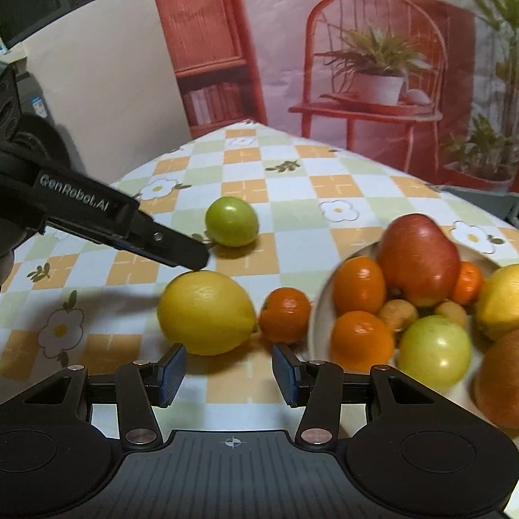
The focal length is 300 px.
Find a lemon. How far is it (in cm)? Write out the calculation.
Location: (206, 312)
Endpoints: (159, 324), (251, 301)
Apparent size = √((251 - 159)² + (324 - 301)²) = 95 px
Real size ≈ 5.9 cm
Distance = focal length · real size / apparent size = 300 · 5.9 / 95 = 18.6 cm
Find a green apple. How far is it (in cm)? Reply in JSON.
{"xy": [434, 348], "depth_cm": 13.1}
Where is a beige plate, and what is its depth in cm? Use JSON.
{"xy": [323, 316], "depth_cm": 18.8}
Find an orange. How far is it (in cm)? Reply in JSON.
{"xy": [361, 341], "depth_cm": 15.5}
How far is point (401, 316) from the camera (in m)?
0.16
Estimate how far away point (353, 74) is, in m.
0.57
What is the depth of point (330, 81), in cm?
60.1
